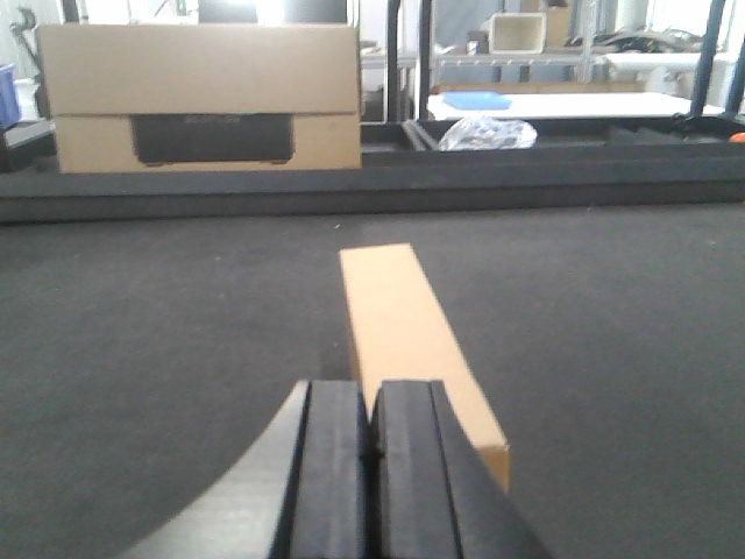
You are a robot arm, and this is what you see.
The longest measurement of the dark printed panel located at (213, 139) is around 24 centimetres.
